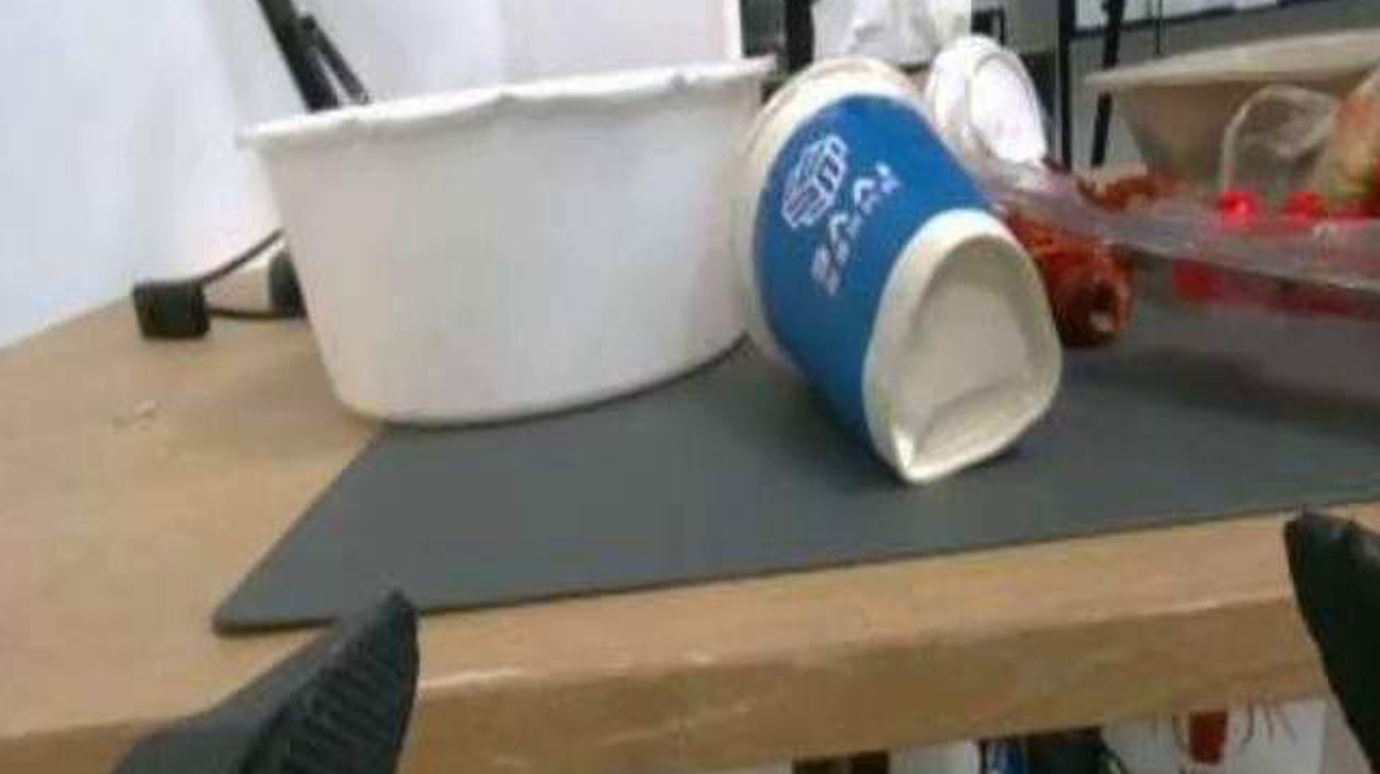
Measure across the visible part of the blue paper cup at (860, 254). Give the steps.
True size ≈ 12.2 cm
Edges: (764, 112), (996, 453)
Size in pixels = sqrt((996 - 764)^2 + (453 - 112)^2) = 412 px
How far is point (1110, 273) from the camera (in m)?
0.392
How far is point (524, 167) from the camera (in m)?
0.353
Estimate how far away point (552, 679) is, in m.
0.228
